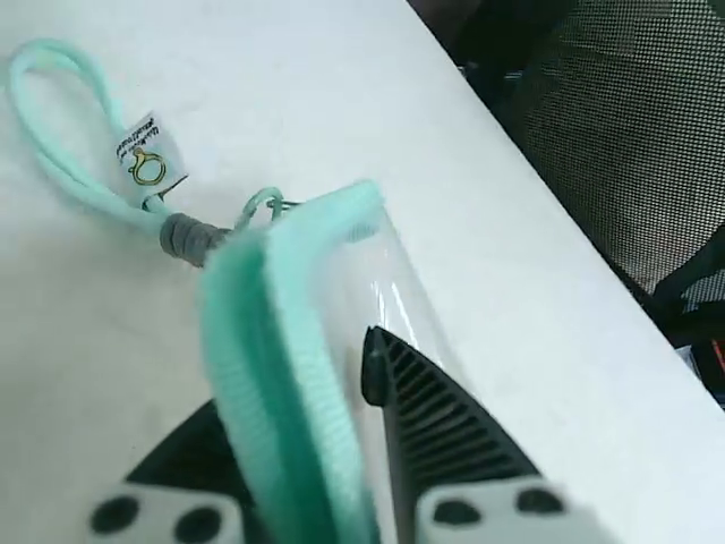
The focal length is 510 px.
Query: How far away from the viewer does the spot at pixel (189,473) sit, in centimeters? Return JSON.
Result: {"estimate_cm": 8.6}
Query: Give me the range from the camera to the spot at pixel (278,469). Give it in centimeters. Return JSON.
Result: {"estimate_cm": 8.9}
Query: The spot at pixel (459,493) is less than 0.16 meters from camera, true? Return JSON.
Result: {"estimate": true}
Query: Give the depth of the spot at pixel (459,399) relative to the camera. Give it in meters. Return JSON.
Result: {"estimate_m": 0.107}
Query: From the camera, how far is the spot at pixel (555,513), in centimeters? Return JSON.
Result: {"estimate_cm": 7.5}
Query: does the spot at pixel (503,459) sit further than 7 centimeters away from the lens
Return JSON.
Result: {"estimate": true}
